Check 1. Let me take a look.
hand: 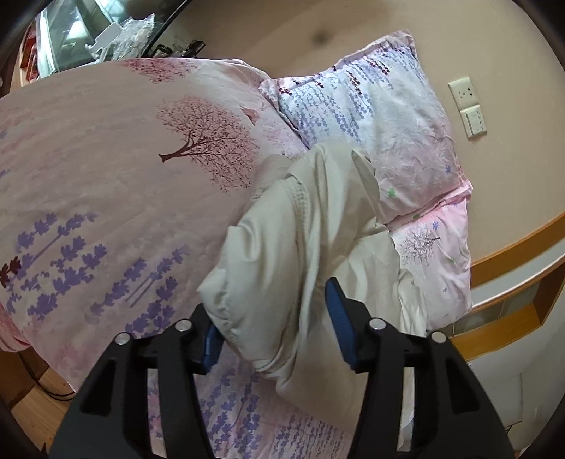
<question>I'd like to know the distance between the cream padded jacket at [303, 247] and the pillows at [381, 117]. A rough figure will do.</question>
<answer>Looks like 42 cm.</answer>
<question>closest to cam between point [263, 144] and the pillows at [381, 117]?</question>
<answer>Point [263, 144], it seems.</answer>
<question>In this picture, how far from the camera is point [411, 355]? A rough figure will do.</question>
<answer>About 6 cm.</answer>
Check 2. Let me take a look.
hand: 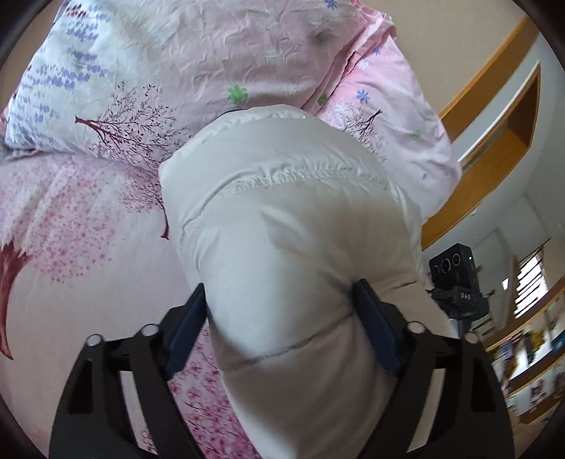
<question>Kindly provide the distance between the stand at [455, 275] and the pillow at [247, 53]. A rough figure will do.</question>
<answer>That's roughly 42 cm.</answer>
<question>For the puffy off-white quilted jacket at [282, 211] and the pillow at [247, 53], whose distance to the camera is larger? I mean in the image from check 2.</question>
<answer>The pillow is the farther one.</answer>
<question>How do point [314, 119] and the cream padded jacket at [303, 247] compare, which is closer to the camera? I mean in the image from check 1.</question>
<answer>The cream padded jacket at [303, 247] sits closer.</answer>
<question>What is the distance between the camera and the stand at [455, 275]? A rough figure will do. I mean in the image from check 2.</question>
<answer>Roughly 25 cm from the viewpoint.</answer>
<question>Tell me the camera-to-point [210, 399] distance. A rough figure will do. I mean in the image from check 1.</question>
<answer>The camera is 10 cm from point [210, 399].</answer>
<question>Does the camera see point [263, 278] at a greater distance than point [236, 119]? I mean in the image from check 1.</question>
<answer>Nope</answer>
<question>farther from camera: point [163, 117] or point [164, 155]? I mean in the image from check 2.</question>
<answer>Point [164, 155] is the more distant one.</answer>
